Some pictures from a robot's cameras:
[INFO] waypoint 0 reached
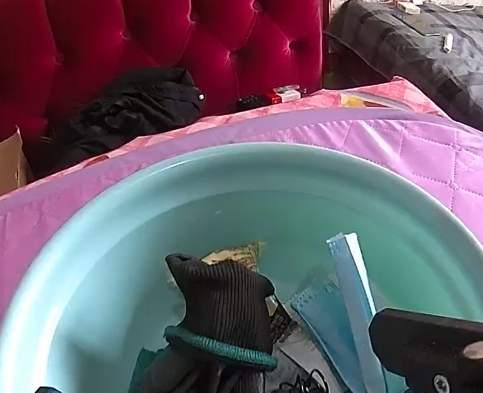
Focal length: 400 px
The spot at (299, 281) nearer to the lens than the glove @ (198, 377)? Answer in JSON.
{"result": false}
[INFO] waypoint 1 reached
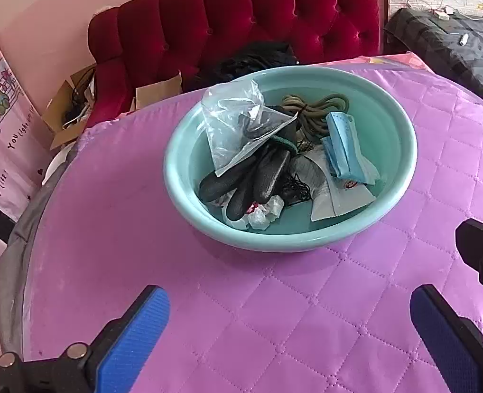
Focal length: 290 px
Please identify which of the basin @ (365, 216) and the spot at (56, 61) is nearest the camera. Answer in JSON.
{"result": "basin @ (365, 216)"}
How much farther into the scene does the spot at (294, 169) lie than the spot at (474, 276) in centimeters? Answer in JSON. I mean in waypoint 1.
{"result_cm": 13.6}
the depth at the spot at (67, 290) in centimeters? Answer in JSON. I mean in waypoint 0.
{"result_cm": 20.8}
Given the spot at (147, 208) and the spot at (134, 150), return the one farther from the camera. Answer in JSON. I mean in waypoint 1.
{"result": "spot at (134, 150)"}
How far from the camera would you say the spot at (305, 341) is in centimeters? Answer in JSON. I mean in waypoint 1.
{"result_cm": 25.8}
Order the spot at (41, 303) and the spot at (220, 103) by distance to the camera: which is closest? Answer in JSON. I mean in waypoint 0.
{"result": "spot at (41, 303)"}
